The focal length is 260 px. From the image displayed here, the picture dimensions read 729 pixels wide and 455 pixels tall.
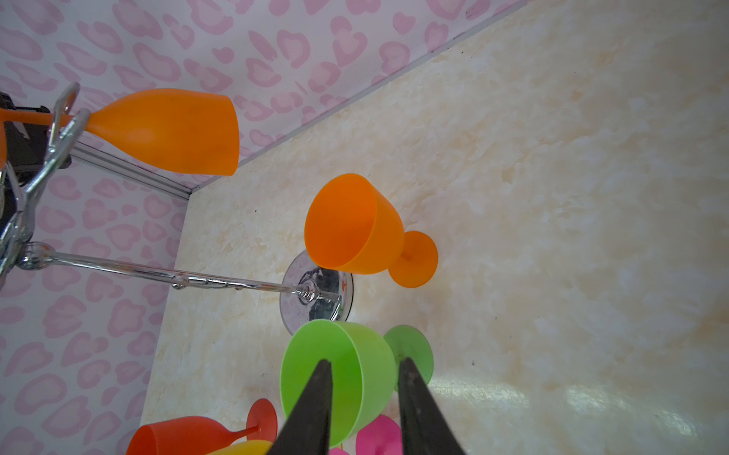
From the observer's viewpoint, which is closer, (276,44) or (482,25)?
(482,25)

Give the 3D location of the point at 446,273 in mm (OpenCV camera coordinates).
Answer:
(108, 54, 327)

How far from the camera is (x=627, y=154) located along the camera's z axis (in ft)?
0.87

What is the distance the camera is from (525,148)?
31.8cm

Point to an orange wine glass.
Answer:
(169,130)

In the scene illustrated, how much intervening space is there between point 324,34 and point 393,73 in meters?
0.14

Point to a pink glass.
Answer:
(379, 437)

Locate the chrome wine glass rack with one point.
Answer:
(158, 271)

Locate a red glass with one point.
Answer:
(185,433)

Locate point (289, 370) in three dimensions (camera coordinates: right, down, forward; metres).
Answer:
(-0.062, 0.114, 0.219)

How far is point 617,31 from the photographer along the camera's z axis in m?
0.30

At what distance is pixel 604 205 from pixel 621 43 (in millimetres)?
189

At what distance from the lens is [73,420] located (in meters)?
0.58

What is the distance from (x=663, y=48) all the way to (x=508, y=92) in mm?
143

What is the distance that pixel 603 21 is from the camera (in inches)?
12.24

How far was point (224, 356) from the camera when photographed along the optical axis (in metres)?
0.51

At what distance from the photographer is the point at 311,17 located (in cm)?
41.5

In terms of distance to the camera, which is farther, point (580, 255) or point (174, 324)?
point (174, 324)

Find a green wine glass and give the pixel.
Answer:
(339, 378)

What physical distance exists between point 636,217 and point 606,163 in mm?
59

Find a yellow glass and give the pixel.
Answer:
(244, 446)

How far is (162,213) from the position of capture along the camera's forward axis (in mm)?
814

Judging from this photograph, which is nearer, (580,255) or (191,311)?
(580,255)
